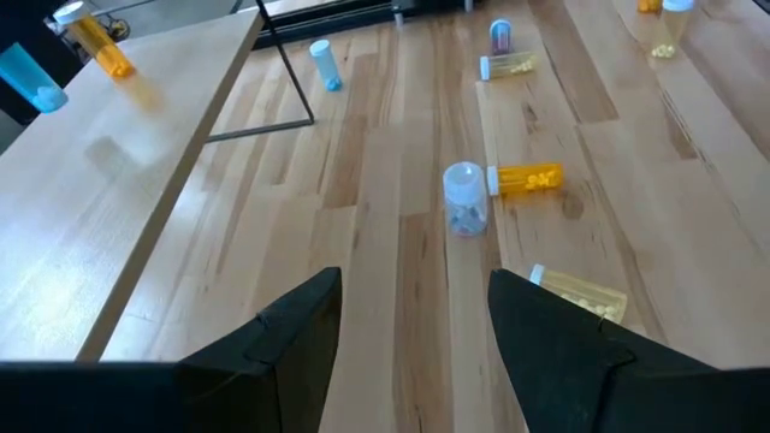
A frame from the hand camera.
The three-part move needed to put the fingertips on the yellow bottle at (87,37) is 264 millimetres to the left, 89 millimetres up and 260 millimetres forward.
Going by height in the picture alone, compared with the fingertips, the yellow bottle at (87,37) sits higher.
